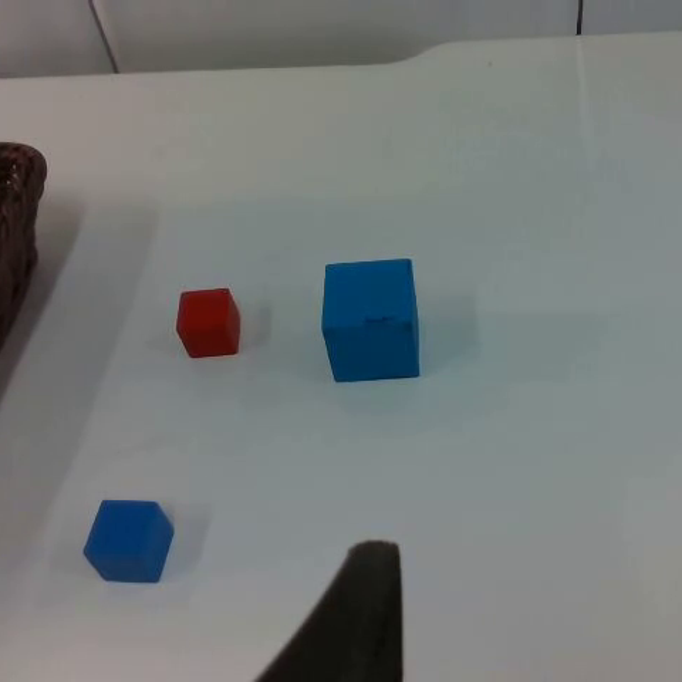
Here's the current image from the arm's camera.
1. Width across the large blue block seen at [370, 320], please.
Approximately 5.2 cm
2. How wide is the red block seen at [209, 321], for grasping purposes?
Approximately 3.8 cm
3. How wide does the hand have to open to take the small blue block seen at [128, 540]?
Approximately 4.0 cm
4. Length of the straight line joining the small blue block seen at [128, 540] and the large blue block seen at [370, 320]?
Approximately 16.2 cm
